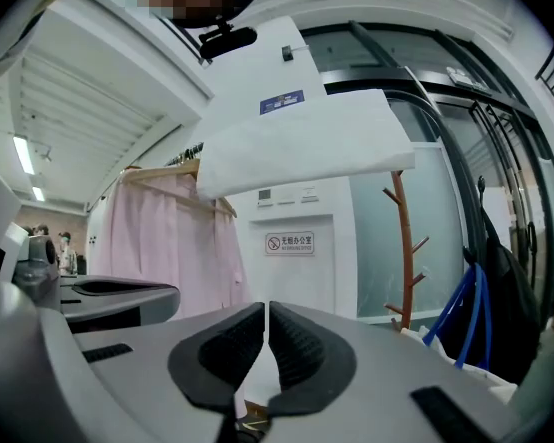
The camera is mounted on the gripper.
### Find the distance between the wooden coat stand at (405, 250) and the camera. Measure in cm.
Approximately 44.3 cm

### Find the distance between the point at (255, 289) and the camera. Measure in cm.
Approximately 75.8 cm

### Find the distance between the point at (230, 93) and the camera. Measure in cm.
Approximately 109.4 cm

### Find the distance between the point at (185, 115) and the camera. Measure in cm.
Approximately 111.1 cm

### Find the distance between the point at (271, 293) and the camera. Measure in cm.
Approximately 72.8 cm

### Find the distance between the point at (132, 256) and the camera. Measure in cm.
Approximately 23.2 cm

